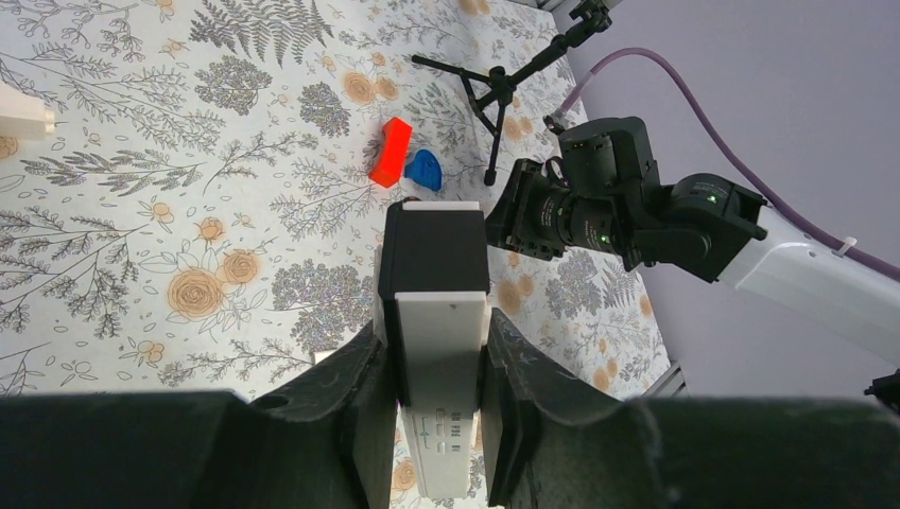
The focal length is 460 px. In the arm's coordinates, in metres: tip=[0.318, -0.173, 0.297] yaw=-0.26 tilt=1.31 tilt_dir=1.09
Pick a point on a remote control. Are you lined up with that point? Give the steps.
Remote control: pixel (436, 286)
Spot straight below the gripper: (215, 380)
Offset right in the picture ≈ -0.037 m (measured in the arm's xy plane; from this camera angle, the point appears right of the landing spot)
Offset up in the picture ≈ -0.007 m (measured in the arm's xy plane; from this camera angle, the point appears above the landing spot)
Picture right, in the arm's axes = (cos(yaw), sin(yaw)) = (cos(-0.26), sin(-0.26)) = (0.966, -0.257)
Picture up, in the arm's axes = (-sin(yaw), cos(yaw)) = (0.257, 0.966)
Move = offset right × picture right + offset up × picture up = -0.037 × (0.966, -0.257) + (-0.007) × (0.257, 0.966) = (-0.038, 0.003) m
Goal = tip + move = (0.318, -0.173) + (-0.038, 0.003) = (0.280, -0.170) m
Distance to move = √((-0.038)² + 0.003²) = 0.038 m
Lined up (within 0.02 m)? 0.038 ≥ 0.02, so no
